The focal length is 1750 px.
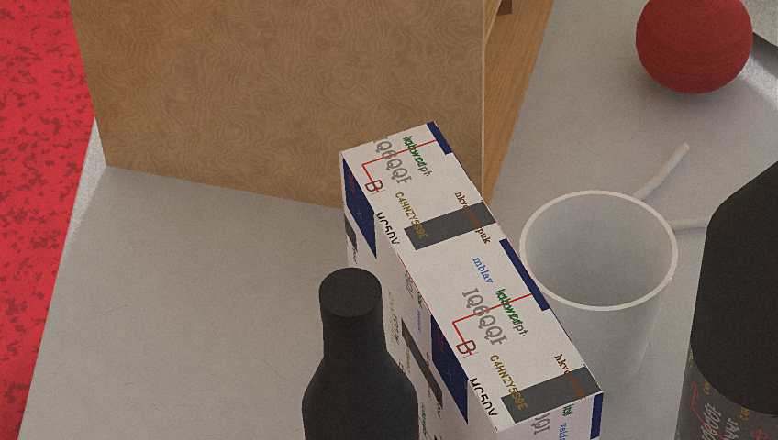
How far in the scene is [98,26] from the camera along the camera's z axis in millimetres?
1101

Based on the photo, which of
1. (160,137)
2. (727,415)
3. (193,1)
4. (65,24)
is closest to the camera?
(727,415)

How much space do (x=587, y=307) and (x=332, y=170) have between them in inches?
9.24

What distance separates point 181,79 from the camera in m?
1.12

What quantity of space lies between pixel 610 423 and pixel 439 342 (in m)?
0.18

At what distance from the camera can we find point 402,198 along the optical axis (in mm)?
965

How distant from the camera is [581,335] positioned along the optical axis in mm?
1006

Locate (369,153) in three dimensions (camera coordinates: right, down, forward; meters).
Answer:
(-0.011, -0.038, 0.988)

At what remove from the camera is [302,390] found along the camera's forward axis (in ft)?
3.52

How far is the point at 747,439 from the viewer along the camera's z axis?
885 mm

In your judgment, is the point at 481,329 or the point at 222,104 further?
the point at 222,104

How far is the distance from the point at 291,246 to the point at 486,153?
0.15m

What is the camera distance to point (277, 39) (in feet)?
3.50

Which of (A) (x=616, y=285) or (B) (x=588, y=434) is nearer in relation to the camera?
(B) (x=588, y=434)

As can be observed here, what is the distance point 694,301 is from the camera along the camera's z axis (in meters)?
1.11

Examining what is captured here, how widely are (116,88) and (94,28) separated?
52 millimetres

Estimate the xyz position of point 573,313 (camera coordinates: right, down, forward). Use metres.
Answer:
(0.105, 0.053, 0.988)
